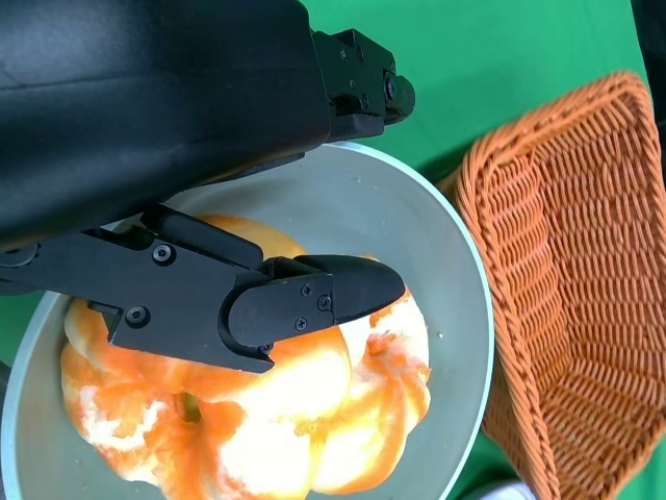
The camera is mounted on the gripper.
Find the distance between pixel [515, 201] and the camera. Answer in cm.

32.3 centimeters

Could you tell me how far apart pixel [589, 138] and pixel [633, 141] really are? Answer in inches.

1.1 inches

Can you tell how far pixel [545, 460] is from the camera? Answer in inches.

10.0 inches

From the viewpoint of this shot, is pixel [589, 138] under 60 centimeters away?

yep

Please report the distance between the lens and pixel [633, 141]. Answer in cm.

29.2 centimeters

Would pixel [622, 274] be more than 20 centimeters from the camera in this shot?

yep

